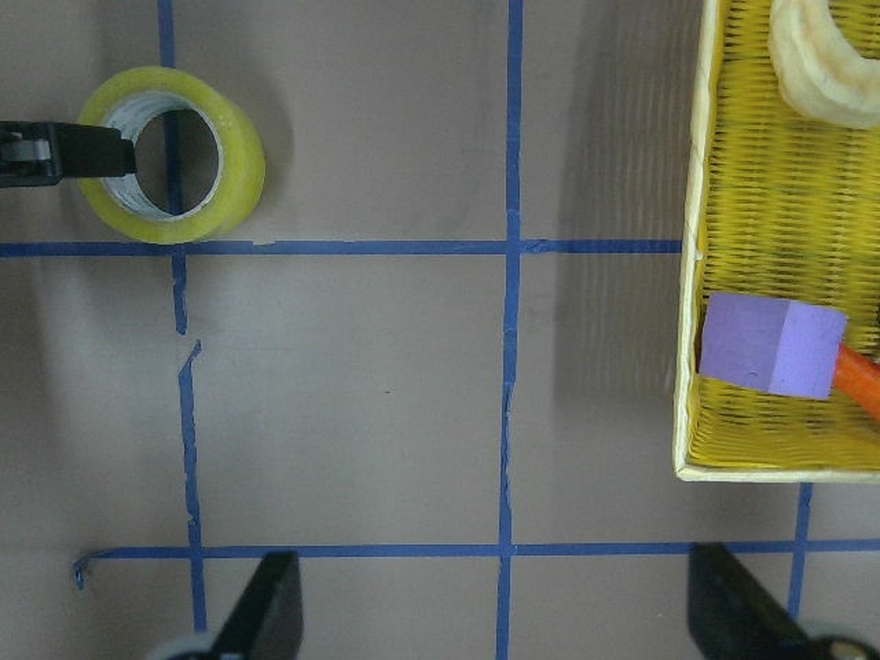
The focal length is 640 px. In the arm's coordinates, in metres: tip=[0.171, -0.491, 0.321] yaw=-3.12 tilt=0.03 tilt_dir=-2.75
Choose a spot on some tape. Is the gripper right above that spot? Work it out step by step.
Tape: at (145, 92)
Going straight down, the gripper lands at: (452, 369)
Gap right in the picture ≈ -0.191 m
Gap up in the picture ≈ 0.188 m
Picture right, in the arm's axes = (cos(yaw), sin(yaw)) = (cos(-3.12), sin(-3.12)) = (-1.000, -0.022)
Picture up, in the arm's axes = (-sin(yaw), cos(yaw)) = (0.022, -1.000)
Move = gap right × picture right + gap up × picture up = -0.191 × (-1.000, -0.022) + 0.188 × (0.022, -1.000) = (0.195, -0.184) m
New position = tip + move = (0.171, -0.491) + (0.195, -0.184) = (0.366, -0.675) m
Distance to move = √(0.195² + (-0.184)²) = 0.268 m
Lined up (within 0.02 m)? 0.268 ≥ 0.02, so no
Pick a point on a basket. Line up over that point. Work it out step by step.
Basket: at (784, 186)
Going straight down, the gripper lands at: (452, 369)
Gap right in the picture ≈ 0.239 m
Gap up in the picture ≈ 0.128 m
Picture right, in the arm's axes = (cos(yaw), sin(yaw)) = (cos(-3.12), sin(-3.12)) = (-1.000, -0.022)
Picture up, in the arm's axes = (-sin(yaw), cos(yaw)) = (0.022, -1.000)
Move = gap right × picture right + gap up × picture up = 0.239 × (-1.000, -0.022) + 0.128 × (0.022, -1.000) = (-0.236, -0.133) m
New position = tip + move = (0.171, -0.491) + (-0.236, -0.133) = (-0.065, -0.624) m
Distance to move = √((-0.236)² + (-0.133)²) = 0.271 m
Lined up already (within 0.02 m)? 0.271 ≥ 0.02, so no
